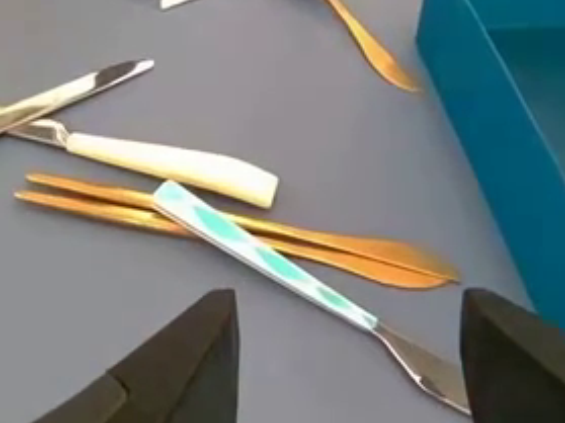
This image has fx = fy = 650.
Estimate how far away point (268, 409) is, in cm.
27.4
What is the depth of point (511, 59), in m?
0.43
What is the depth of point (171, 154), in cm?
33.2
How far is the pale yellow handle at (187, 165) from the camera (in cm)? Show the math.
Actual span ≈ 10.7 cm
Opposite edges: (75, 133), (273, 190)
Apparent span = √((273 - 75)² + (190 - 133)²) = 206 px
Depth = focal length · actual span / apparent span = 650 · 10.7 / 206 = 33.8 cm
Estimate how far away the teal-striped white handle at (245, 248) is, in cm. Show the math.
Actual span ≈ 11.8 cm
Opposite edges: (159, 190), (369, 331)
Apparent span = √((369 - 159)² + (331 - 190)²) = 253 px
Depth = focal length · actual span / apparent span = 650 · 11.8 / 253 = 30.3 cm
